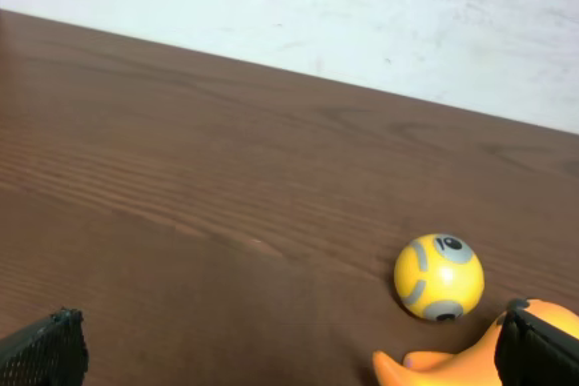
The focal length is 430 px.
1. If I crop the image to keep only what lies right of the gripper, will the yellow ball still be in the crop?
Yes
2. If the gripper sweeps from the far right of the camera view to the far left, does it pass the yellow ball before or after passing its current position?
Before
